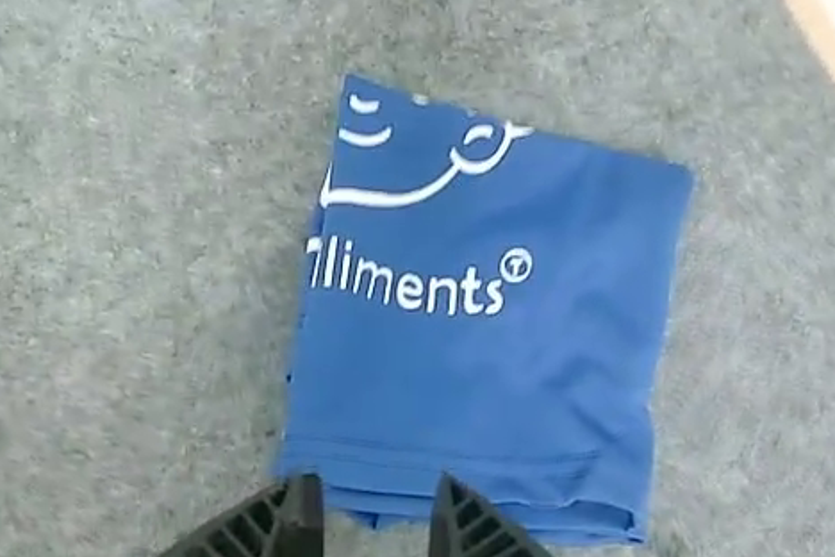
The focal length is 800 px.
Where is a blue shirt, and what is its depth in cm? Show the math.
Position in the image: (491, 259)
Opposite edges: (303, 291), (660, 340)
Size in the image = √((660 − 303)² + (340 − 291)²) = 360 px
Real size ≈ 13.8 cm
Depth = focal length × real size ÷ size in the image = 800 × 13.8 ÷ 360 = 30.7 cm
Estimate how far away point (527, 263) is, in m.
0.32
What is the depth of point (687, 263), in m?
0.35
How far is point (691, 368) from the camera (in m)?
0.35
